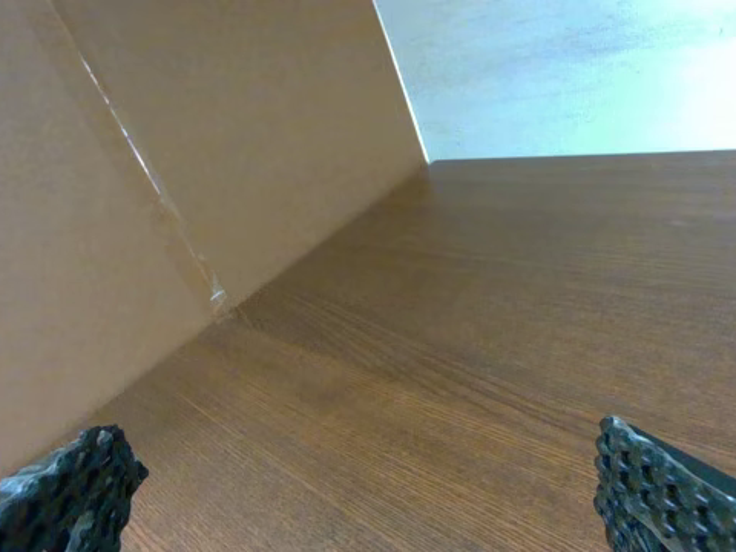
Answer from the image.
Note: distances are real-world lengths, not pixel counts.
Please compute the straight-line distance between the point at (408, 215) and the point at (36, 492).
0.577m

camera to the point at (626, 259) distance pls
0.410m

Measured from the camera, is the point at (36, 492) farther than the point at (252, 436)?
no

